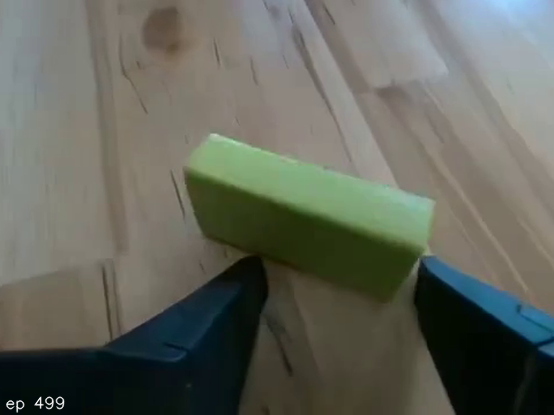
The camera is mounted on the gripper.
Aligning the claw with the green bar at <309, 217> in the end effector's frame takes 0.4 inches to the left and 1.0 inches up.
